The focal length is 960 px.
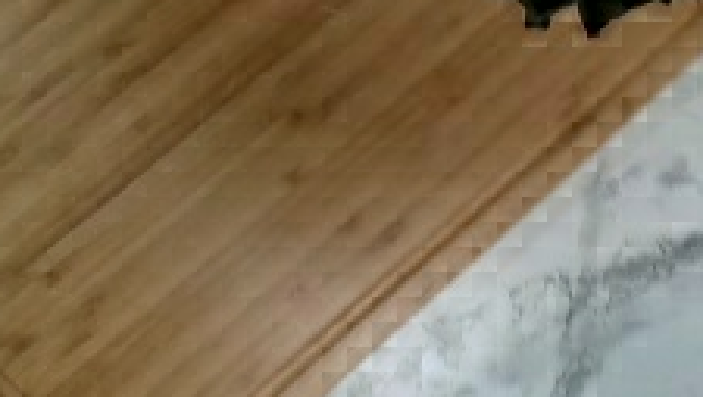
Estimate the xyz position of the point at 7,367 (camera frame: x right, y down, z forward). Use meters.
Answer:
(-0.158, 0.078, 0.456)

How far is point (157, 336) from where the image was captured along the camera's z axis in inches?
18.05

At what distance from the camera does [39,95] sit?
47.0 cm

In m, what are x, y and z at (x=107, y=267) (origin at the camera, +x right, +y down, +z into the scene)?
(-0.114, 0.032, 0.461)

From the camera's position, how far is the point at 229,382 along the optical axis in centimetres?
45.7

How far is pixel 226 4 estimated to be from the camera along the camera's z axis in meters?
0.47

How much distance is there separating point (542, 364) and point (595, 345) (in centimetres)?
2.8

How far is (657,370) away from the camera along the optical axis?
18.43 inches

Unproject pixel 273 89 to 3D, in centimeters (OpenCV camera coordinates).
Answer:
(-3.8, -5.3, 46.9)

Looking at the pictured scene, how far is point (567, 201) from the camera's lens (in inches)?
18.77

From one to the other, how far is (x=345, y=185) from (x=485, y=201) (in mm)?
69

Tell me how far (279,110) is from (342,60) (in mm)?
39

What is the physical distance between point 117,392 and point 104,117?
13.0 cm

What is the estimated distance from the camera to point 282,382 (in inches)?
18.02

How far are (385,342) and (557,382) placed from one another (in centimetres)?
8.6

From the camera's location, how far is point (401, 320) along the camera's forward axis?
462 mm

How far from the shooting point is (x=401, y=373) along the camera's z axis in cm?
46.6
